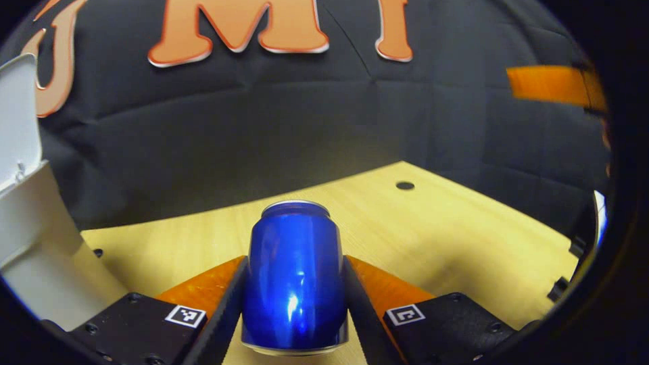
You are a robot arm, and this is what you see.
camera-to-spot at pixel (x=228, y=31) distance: 27 cm
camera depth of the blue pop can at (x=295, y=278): 10 cm
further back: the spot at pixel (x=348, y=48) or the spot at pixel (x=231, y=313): The spot at pixel (x=348, y=48)
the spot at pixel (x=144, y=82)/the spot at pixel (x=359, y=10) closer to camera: The spot at pixel (x=144, y=82)
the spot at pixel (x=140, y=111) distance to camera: 27 cm
